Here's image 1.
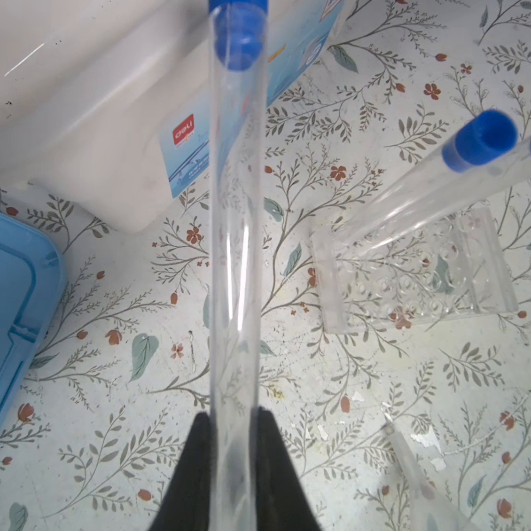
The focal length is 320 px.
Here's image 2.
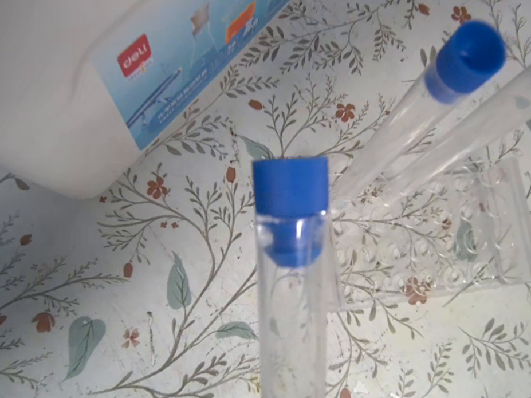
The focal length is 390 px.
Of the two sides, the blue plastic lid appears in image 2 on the right.
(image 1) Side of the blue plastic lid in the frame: right.
